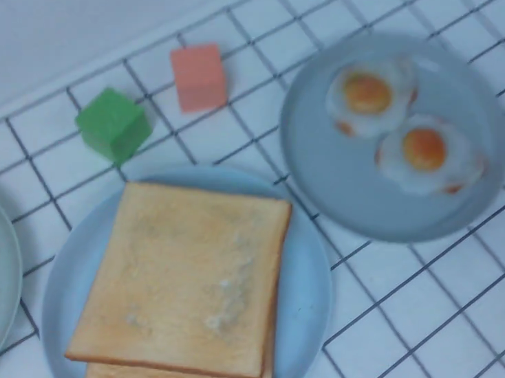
Check this for me: is the grey plate at (x=356, y=197) narrower than 3.4 inches? Yes or no? no
To get to the grey plate at (x=356, y=197), must the toast slice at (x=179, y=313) move right or left in the picture? right
quick one: in the image, would the grey plate at (x=356, y=197) go down or up to get to the toast slice? down
